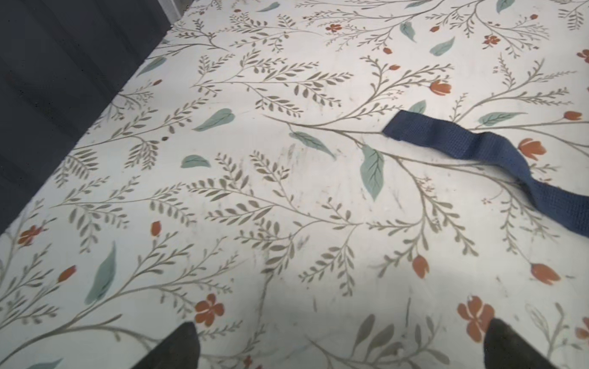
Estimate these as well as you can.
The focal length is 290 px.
### In this picture, how far from the camera is the loose strap seen at column 483, row 147 (inches)? Digits only.
5.8

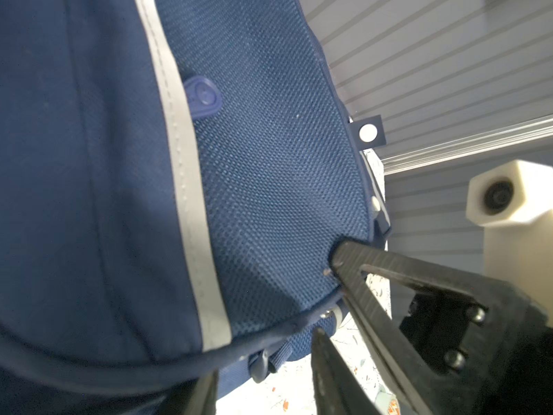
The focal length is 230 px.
### In this picture, how far from the camera is the bag seen at column 76, row 179 (inches)? Digits only.
2.3

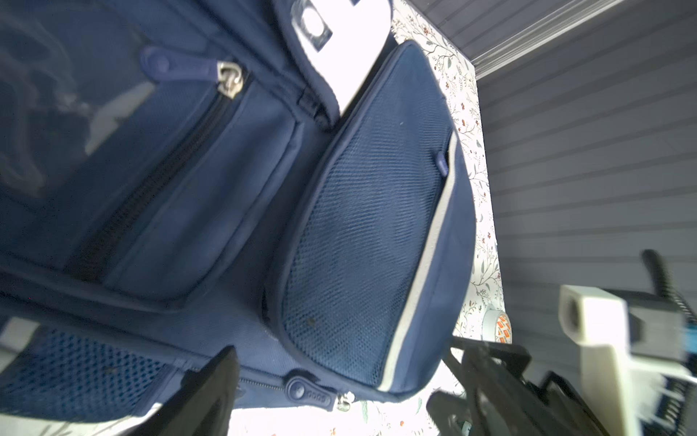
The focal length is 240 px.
### In this picture, how far from the camera is point column 115, row 49 (inches)? Digits only.
3.9

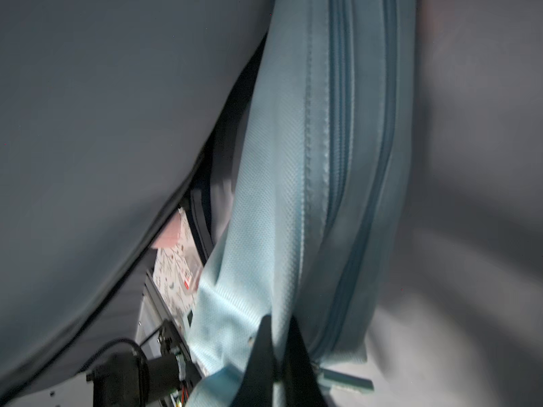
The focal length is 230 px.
### In this picture, how far from the camera is the light blue zipped fabric pouch seen at column 319, row 176 (inches)? Digits only.
3.2

